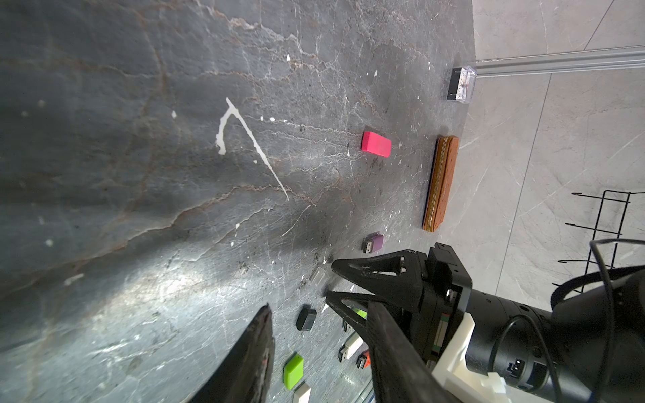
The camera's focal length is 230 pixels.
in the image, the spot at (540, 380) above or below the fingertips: Below
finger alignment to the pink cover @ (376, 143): Right 5.4 cm, up 2.8 cm
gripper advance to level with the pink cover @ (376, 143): 15.7 cm
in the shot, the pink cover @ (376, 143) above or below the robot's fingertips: Above
